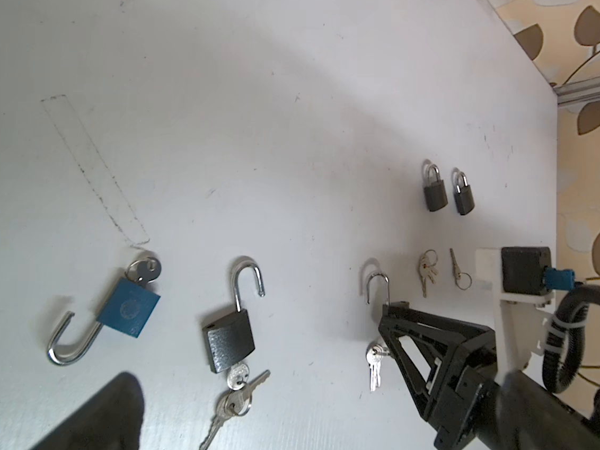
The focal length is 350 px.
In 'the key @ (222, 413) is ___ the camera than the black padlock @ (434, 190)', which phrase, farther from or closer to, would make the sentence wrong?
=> farther from
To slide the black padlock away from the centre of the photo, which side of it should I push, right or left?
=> left
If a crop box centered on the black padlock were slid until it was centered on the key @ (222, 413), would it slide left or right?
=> left
